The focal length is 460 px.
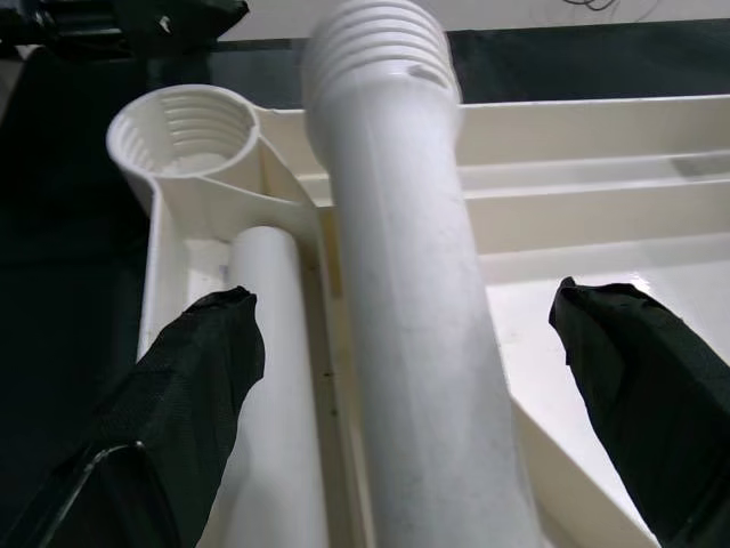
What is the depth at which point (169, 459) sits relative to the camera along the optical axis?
0.203 ft

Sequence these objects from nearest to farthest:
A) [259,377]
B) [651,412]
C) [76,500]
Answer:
[76,500] < [651,412] < [259,377]

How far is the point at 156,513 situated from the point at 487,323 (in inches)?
2.91

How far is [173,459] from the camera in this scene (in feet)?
0.208

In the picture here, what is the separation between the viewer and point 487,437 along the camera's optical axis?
0.305 feet

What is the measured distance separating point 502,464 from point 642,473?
0.026 meters

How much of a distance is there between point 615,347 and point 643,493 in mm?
24

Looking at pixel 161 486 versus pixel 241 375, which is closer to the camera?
pixel 161 486

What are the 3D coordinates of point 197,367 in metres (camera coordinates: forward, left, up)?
(0.072, 0.026, -0.015)

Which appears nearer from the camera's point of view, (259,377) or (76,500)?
(76,500)

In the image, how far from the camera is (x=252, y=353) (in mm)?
99

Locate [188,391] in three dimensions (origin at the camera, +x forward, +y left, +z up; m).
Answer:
(0.068, 0.026, -0.018)

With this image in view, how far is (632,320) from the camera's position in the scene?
0.254 ft

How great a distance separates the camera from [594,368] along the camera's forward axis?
0.088m

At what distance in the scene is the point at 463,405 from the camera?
9.3 centimetres

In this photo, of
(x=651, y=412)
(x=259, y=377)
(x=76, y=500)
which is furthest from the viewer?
(x=259, y=377)

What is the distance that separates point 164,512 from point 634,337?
0.077 metres

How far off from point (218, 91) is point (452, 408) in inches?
8.07

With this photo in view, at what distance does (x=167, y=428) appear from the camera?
0.061m

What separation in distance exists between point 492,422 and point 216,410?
0.055m

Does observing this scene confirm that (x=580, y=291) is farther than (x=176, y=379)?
Yes

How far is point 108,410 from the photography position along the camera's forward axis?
0.061 m

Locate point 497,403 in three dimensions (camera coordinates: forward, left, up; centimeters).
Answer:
(9.7, -2.8, -2.9)
